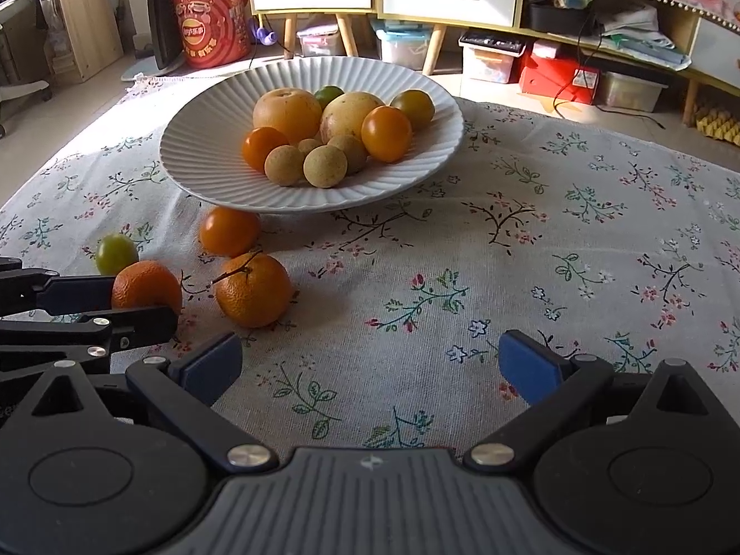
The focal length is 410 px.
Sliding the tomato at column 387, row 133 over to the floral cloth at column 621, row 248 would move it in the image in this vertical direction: down.
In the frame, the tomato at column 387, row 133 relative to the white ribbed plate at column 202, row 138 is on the right.
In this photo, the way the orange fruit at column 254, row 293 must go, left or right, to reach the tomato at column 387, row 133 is right.
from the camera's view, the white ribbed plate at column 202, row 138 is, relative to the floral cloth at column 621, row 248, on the left.
